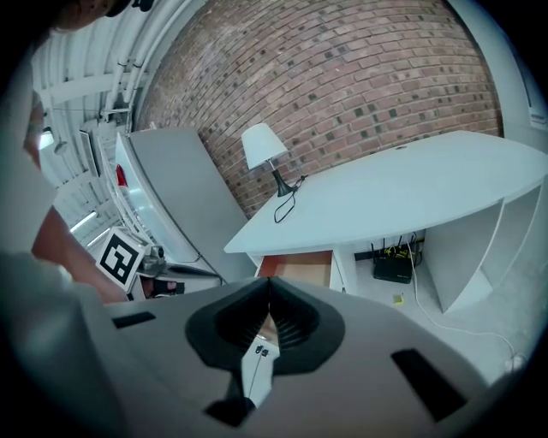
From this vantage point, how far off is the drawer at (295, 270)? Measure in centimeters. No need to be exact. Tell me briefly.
The drawer at (295, 270) sits 50 centimeters from the camera.
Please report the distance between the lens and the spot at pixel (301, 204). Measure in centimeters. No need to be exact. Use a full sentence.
The spot at pixel (301, 204) lies at roughly 44 centimeters from the camera.
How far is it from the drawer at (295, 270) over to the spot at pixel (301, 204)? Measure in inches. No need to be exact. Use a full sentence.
The actual distance between the drawer at (295, 270) and the spot at pixel (301, 204) is close to 11 inches.
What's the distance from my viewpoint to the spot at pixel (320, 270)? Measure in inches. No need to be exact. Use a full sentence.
In this image, the depth of the spot at pixel (320, 270) is roughly 17 inches.
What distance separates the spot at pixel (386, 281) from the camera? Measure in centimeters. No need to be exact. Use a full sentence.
The spot at pixel (386, 281) has a depth from the camera of 62 centimeters.
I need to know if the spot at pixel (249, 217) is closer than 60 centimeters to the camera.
no
